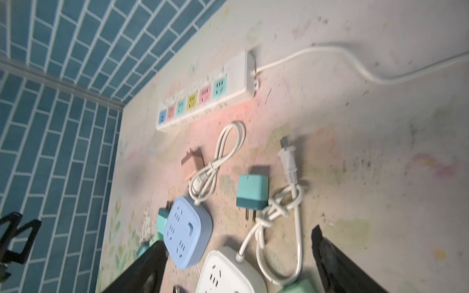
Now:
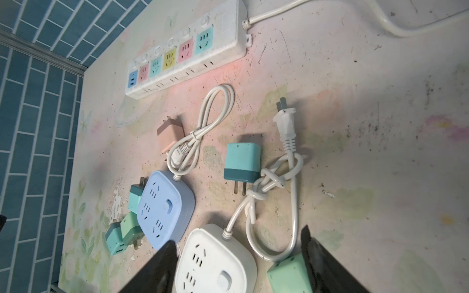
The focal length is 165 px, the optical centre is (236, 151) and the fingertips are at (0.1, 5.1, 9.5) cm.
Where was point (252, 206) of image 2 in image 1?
[260, 233]
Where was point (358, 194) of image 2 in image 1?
[356, 225]
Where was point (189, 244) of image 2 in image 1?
[207, 264]
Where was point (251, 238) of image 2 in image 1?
[261, 262]
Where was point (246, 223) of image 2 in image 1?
[256, 248]
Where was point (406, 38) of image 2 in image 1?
[387, 86]
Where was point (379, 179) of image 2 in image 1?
[374, 210]
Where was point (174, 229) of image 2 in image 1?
[194, 250]
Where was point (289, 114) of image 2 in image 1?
[289, 151]
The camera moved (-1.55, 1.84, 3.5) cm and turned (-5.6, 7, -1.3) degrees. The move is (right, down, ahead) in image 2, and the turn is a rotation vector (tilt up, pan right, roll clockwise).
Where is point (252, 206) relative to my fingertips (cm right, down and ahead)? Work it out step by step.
Match in image 1: (260, 233)
Lens distortion: small
With the camera's turn undone = (260, 233) rotated by (5.6, -7, 1.3) degrees = (238, 213)
Shift in x = 238 − 252 = -14 px
Pixels from centre = 238 − 236 = 2 px
Depth = (focal length × move right − pixels from centre × move ahead) ÷ shift = (165 × (-1.55) − 2 × 3.5) ÷ (-14) = (-255.75 − 7) ÷ (-14) = -262.75 ÷ (-14) = 18.8 cm
Right of the camera ≈ 1.8 cm
Down from the camera ≈ 5.9 cm
From the fingertips = (right, down, depth) − fingertips = (1.8, 5.9, 18.8) − (0.1, 5.1, 9.5) = (1.7, 0.8, 9.3) cm
Between the fingers? no
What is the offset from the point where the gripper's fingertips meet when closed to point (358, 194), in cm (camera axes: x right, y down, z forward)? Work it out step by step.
Match in image 1: (356, 225)
Lens distortion: small
With the camera's turn undone = (356, 225) rotated by (5.6, -7, 1.3) degrees = (323, 204)
Shift in x = 323 − 358 = -35 px
Pixels from centre = 323 − 236 = 87 px
Depth = (focal length × move right − pixels from centre × move ahead) ÷ shift = (165 × (-1.55) − 87 × 3.5) ÷ (-35) = (-255.75 − 304.5) ÷ (-35) = -560.25 ÷ (-35) = 16.0 cm
Right of the camera ≈ 11.9 cm
Down from the camera ≈ 3.9 cm
From the fingertips = (right, down, depth) − fingertips = (11.9, 3.9, 16.0) − (0.1, 5.1, 9.5) = (11.8, -1.2, 6.5) cm
Between the fingers? no
